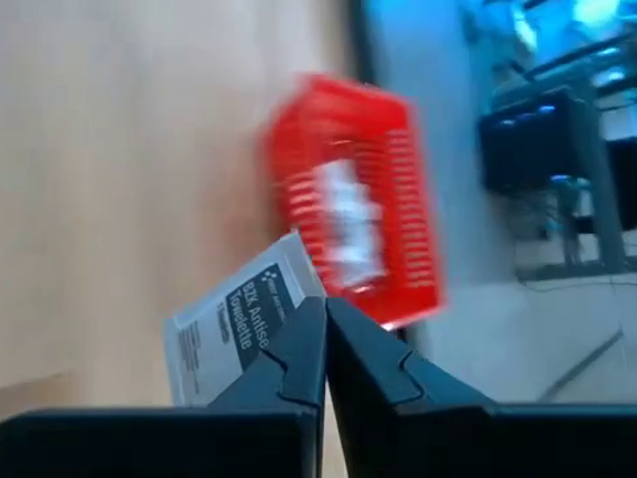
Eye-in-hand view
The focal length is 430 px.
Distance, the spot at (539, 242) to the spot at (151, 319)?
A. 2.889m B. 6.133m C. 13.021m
A

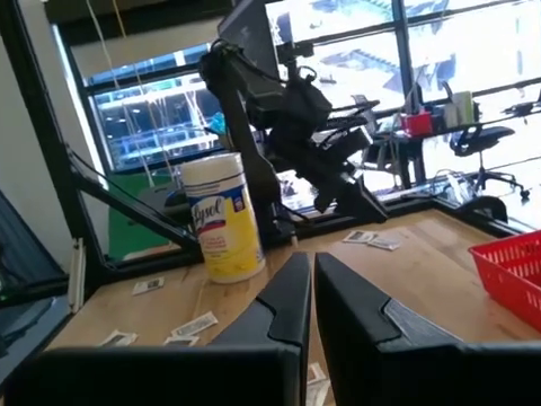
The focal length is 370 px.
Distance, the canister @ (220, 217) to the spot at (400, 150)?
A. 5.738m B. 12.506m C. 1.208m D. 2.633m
D

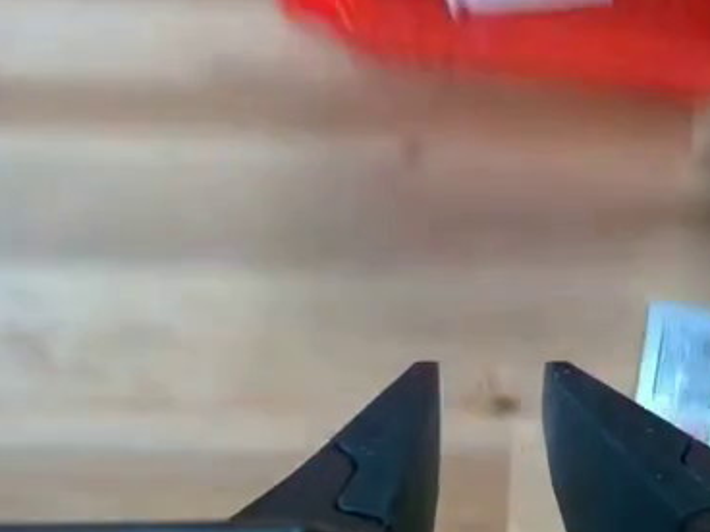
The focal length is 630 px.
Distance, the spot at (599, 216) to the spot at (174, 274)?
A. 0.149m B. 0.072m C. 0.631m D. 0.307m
A

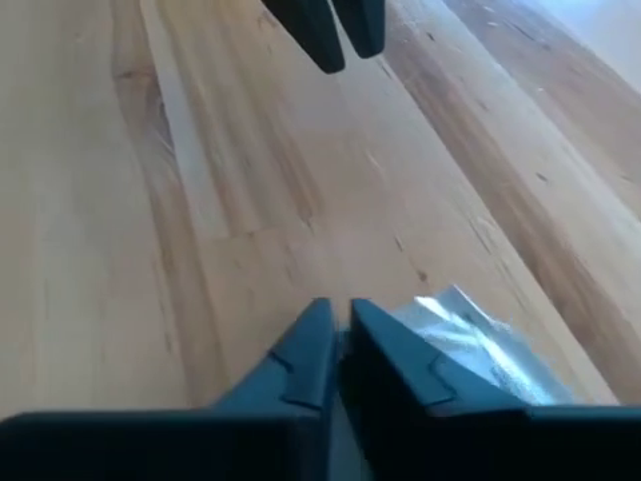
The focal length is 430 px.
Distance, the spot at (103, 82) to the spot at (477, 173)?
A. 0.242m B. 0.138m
B

